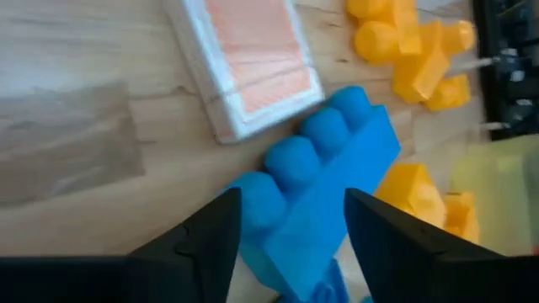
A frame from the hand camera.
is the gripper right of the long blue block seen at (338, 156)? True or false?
false

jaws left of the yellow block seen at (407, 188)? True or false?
true

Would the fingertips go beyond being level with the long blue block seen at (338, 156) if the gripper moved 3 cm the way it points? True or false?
false

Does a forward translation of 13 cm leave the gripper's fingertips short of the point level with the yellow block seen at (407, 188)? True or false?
false

